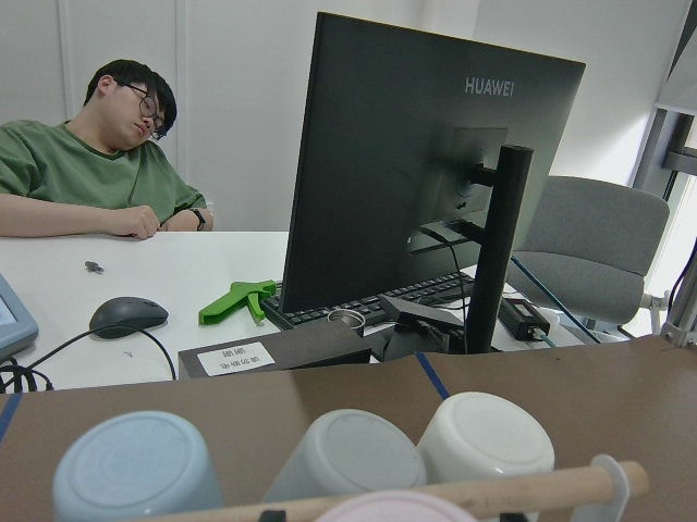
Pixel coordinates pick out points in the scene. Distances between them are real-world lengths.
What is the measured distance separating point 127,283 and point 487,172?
629 millimetres

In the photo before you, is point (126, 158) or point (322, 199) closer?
point (322, 199)

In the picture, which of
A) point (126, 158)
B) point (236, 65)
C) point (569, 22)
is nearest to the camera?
point (126, 158)

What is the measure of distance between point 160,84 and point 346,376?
1064 millimetres

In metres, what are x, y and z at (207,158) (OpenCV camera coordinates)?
(-0.640, -0.455, 2.265)

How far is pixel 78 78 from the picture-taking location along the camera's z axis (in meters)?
1.987

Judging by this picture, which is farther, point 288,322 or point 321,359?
point 288,322

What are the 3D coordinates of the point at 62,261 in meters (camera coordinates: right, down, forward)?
(-0.530, 0.004, 0.929)

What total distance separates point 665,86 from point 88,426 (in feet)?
7.748

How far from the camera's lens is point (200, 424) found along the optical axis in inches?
17.45

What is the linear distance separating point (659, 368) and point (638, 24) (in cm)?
179.7

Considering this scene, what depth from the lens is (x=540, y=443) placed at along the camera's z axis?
23.5cm

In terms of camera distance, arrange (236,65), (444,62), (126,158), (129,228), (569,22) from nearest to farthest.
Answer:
(444,62), (129,228), (126,158), (569,22), (236,65)

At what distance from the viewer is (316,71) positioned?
1.524 feet

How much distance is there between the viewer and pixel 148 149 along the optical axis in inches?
55.28

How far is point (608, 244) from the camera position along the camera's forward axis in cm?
155.9

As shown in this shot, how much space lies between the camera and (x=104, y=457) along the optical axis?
0.199 metres

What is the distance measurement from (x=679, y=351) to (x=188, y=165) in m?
2.038

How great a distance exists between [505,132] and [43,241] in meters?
0.884

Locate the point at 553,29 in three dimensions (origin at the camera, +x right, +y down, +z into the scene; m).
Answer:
(0.731, -0.823, 1.801)

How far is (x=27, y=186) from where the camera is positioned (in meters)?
1.079

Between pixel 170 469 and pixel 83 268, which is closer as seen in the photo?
pixel 170 469

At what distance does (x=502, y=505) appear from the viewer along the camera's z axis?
0.185 m
